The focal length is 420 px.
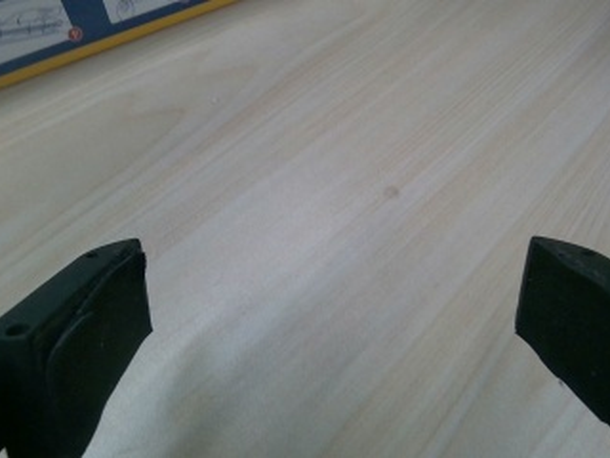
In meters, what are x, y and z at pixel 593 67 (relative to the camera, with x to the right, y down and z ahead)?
(0.148, -0.083, 0.216)

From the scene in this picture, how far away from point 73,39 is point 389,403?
0.624ft

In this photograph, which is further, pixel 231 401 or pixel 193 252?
pixel 193 252

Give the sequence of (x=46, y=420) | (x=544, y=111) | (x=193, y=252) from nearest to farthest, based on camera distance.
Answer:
1. (x=46, y=420)
2. (x=193, y=252)
3. (x=544, y=111)

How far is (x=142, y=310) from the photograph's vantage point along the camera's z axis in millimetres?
90

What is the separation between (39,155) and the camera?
15.8 centimetres

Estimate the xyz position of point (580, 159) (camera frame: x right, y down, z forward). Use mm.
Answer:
(122, -31, 186)

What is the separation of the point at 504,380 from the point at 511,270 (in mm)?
41

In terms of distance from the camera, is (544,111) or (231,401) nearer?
(231,401)

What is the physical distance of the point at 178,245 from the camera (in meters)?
0.15

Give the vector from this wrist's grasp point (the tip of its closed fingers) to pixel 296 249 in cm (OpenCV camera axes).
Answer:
(-0.9, 0.0, 3.7)

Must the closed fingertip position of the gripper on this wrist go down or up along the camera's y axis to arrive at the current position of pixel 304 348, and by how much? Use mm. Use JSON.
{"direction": "down", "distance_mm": 31}

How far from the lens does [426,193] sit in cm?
16.8

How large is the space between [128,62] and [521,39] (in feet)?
0.65

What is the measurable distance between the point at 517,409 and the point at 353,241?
0.08 m

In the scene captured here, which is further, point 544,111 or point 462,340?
point 544,111

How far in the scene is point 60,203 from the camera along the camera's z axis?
149mm

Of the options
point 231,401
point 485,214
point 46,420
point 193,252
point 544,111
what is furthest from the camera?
point 544,111

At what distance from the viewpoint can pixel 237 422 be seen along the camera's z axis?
0.403ft

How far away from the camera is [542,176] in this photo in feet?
0.59

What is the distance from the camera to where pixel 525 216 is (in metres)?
0.17

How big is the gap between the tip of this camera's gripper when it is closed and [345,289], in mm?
36

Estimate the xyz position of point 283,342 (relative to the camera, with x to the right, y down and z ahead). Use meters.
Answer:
(-0.007, 0.037, 0.135)

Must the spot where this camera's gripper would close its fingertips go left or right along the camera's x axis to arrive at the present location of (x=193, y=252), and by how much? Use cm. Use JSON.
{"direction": "left", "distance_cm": 4.6}

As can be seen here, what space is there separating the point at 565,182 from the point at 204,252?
0.15m

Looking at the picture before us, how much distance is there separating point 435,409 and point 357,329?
34 mm

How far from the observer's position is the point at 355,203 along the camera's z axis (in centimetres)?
16.3
